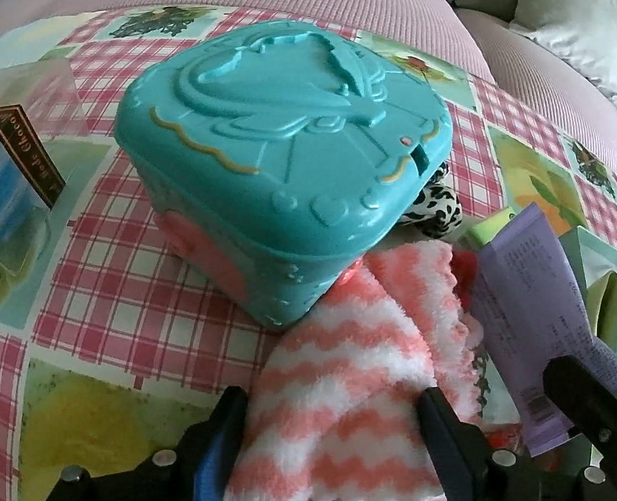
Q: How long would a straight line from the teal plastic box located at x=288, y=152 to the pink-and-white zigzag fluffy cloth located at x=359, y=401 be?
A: 74 millimetres
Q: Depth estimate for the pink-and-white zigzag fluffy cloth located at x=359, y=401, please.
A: 93 millimetres
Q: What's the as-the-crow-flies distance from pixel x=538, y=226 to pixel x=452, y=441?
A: 95 millimetres
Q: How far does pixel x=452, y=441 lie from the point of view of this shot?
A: 74 millimetres
